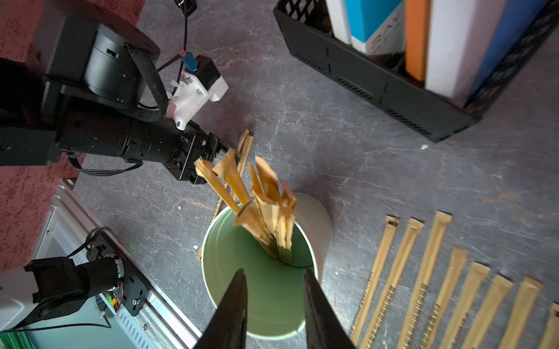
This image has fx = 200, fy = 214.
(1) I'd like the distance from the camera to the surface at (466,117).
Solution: 18 cm
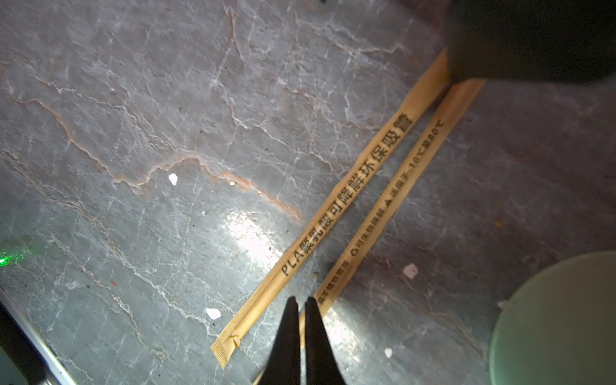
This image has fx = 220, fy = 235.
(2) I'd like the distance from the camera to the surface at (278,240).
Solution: 12 cm
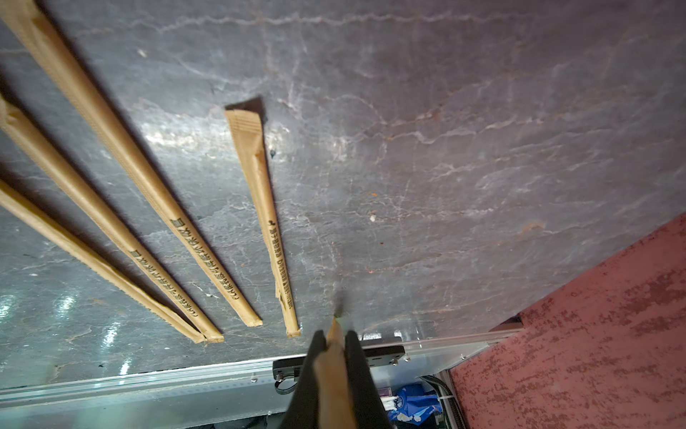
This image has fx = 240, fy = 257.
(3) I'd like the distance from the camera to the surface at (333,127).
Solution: 10 cm
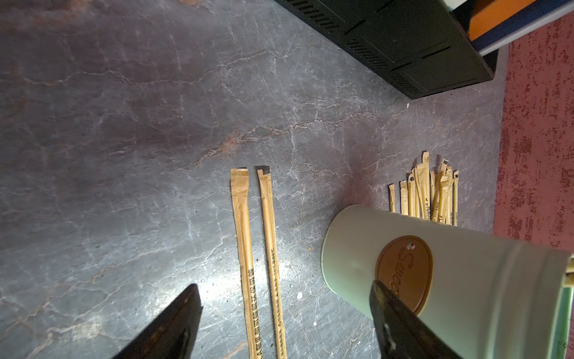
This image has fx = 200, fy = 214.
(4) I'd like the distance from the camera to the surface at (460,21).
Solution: 19 cm
